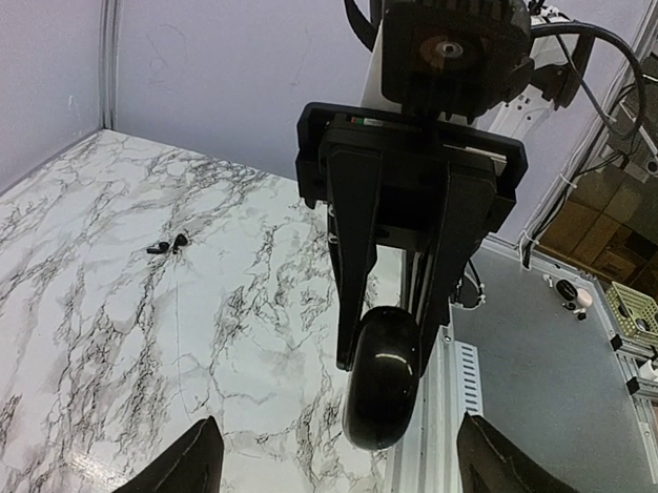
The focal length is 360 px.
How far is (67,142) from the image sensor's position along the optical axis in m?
0.605

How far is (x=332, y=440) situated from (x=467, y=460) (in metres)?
0.272

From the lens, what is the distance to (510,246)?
716 millimetres

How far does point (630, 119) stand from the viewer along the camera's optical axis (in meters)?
0.472

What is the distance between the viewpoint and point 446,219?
122 millimetres

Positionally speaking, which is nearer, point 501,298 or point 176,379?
point 176,379

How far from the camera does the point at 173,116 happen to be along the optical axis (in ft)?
2.311

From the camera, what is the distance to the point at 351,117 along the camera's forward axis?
0.144 meters

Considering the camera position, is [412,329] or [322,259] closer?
[412,329]

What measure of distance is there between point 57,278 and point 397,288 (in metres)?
0.482

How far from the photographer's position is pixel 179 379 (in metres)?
0.329

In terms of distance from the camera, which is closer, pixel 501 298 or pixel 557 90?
pixel 557 90

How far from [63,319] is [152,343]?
0.121 meters

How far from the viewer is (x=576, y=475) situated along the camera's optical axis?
1.072 ft

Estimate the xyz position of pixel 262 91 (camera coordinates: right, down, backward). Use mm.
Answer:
(-131, -303, -643)

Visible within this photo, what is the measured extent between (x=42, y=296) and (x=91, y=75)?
1.788 feet

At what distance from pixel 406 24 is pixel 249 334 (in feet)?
1.235

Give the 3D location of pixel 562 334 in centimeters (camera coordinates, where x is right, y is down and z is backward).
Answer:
(42.9, 16.0, -53.9)

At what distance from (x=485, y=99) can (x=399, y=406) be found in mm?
92

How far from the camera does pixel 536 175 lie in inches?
24.58

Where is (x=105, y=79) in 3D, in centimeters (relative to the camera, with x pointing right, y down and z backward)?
(-51.4, -38.6, -64.5)

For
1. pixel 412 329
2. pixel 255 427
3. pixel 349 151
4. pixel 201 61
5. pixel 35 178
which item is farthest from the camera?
pixel 201 61

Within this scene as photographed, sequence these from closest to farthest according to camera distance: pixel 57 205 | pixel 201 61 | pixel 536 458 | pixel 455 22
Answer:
pixel 455 22
pixel 536 458
pixel 57 205
pixel 201 61
